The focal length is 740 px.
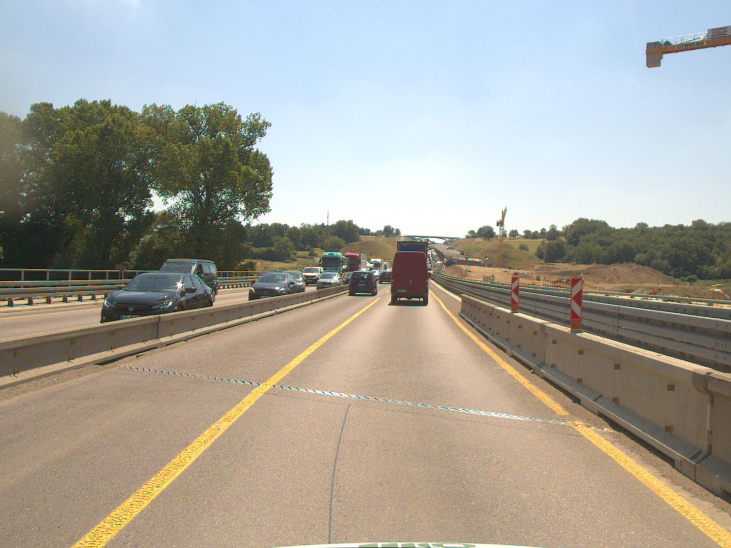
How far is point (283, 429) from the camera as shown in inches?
282

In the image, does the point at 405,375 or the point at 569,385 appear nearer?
the point at 569,385

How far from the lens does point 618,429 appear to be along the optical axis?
746 centimetres

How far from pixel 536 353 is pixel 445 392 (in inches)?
122

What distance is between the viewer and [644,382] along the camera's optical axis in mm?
7185

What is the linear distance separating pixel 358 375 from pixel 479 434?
4.31 m

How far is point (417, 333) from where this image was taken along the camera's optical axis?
19.6 meters

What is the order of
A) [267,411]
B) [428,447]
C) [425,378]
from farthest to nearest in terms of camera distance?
[425,378]
[267,411]
[428,447]

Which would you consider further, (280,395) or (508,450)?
(280,395)

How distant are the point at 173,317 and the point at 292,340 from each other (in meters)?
2.88

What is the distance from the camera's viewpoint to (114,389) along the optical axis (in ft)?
30.3

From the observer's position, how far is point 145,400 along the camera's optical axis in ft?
28.0

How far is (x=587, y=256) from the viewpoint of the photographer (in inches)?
391

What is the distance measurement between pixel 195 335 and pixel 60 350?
625 cm

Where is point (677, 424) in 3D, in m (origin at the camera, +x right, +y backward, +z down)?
(2.67, -6.28, 1.23)

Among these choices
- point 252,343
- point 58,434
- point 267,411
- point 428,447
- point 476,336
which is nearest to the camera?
point 428,447

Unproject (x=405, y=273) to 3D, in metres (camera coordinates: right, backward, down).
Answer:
(2.04, -37.32, -0.03)

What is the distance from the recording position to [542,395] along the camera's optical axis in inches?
377

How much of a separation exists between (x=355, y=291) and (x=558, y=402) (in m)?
40.3

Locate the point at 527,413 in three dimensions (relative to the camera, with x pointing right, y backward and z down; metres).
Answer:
(1.82, -8.29, 1.49)

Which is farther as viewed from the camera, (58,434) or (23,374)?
(23,374)

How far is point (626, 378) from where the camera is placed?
774 centimetres

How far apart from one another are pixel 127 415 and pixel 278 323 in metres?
14.4
